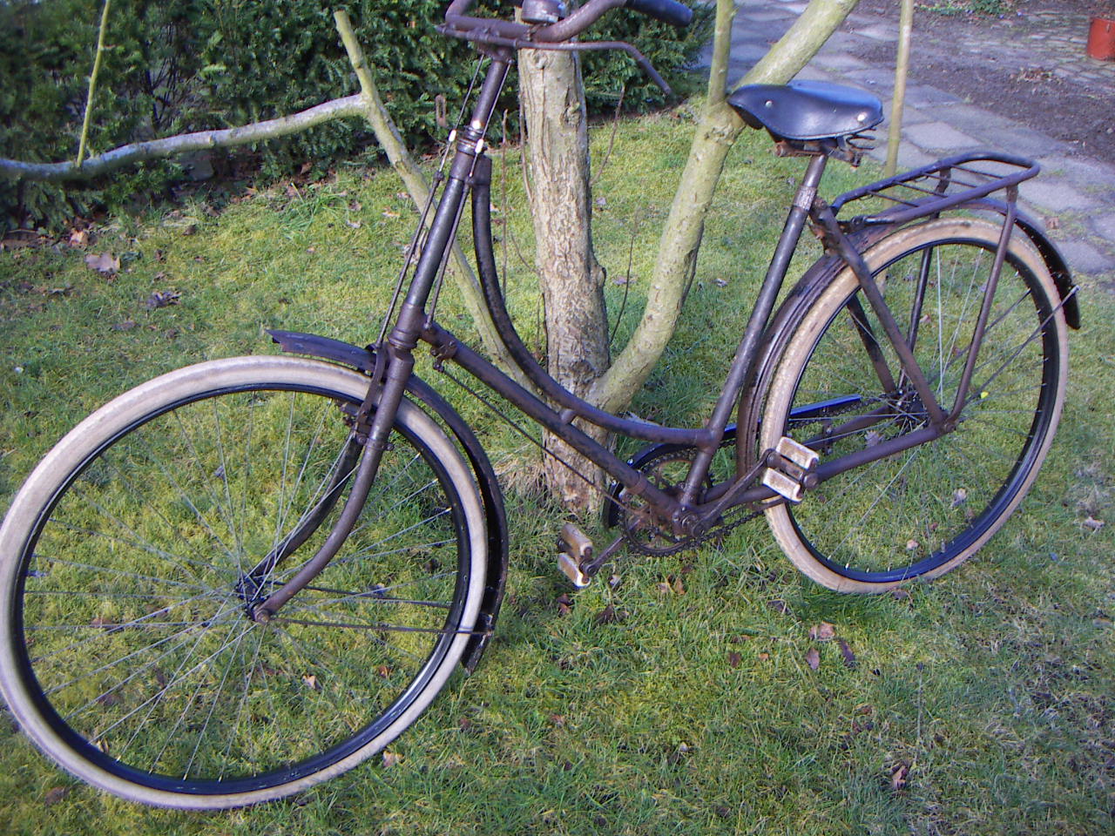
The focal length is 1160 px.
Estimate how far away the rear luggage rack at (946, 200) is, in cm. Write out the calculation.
Opposite edges: (831, 204), (1037, 174)
Actual span ≈ 34.6 cm
Span in the image = √((1037 - 831)² + (204 - 174)²) = 208 px
Distance = focal length · actual span / span in the image = 1160 · 34.6 / 208 = 193.0 cm
